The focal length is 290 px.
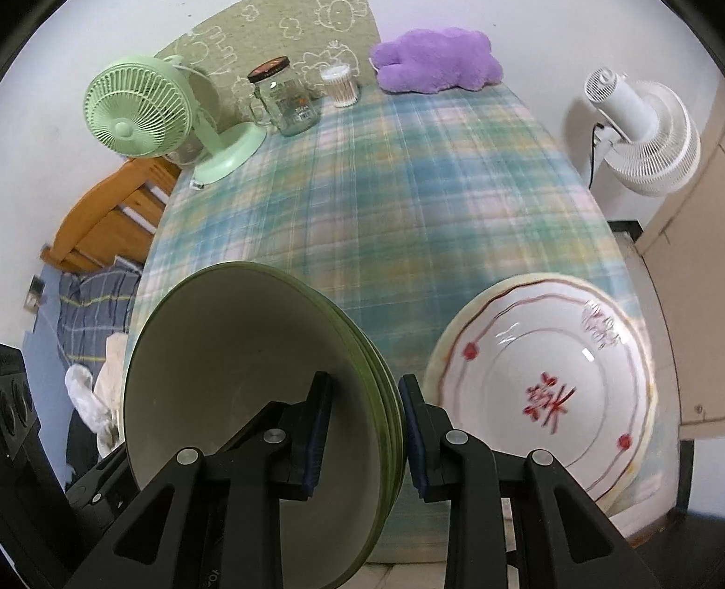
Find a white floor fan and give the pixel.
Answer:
(646,131)

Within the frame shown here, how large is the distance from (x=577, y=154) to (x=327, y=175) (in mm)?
737

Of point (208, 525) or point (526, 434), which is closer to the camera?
point (208, 525)

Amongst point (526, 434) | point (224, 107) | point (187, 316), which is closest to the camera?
point (187, 316)

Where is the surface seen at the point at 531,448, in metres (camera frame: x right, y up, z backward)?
(0.127, -0.113, -0.165)

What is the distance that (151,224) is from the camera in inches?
28.21

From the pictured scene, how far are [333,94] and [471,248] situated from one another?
38.7cm

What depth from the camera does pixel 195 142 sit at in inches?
21.10

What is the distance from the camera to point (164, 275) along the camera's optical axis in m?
0.39

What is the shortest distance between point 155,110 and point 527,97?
71.9 cm

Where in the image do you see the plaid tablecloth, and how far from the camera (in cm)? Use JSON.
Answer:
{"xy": [389, 199], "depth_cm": 32.2}

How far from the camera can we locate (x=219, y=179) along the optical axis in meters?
0.45

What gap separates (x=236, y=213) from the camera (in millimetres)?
391

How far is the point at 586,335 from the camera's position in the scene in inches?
6.94

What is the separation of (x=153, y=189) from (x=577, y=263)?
94.1 cm

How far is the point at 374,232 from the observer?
12.11 inches

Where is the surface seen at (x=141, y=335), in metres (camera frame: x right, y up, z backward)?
(-0.101, -0.017, -0.102)

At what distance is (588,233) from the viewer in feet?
0.79

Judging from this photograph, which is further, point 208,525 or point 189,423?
point 189,423
